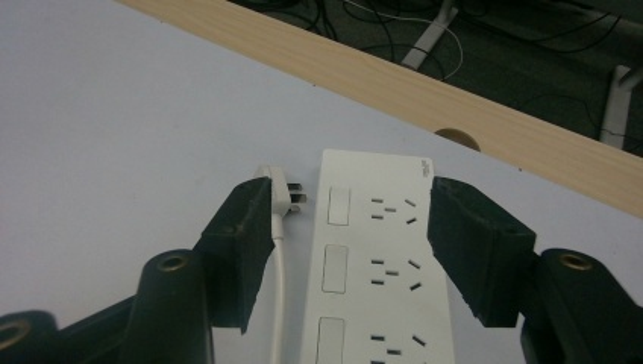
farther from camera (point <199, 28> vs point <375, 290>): point <199, 28>
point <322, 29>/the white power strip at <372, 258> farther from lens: point <322, 29>
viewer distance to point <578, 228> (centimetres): 25
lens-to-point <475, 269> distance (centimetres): 8
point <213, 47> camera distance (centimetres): 35
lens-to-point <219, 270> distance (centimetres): 7
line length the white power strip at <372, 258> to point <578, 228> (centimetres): 17
